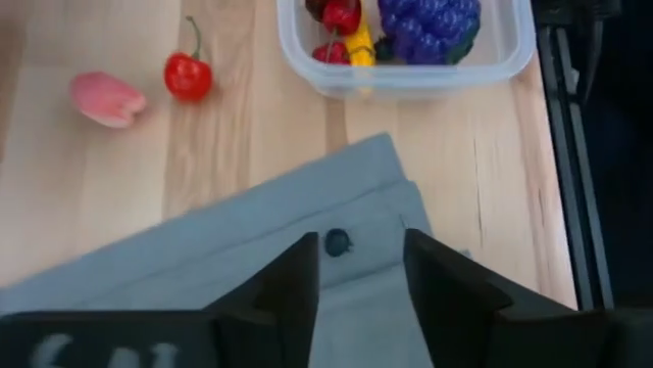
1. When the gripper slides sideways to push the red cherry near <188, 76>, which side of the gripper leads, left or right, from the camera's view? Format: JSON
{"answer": "left"}
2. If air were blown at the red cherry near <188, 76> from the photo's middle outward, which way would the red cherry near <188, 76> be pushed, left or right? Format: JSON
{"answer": "left"}
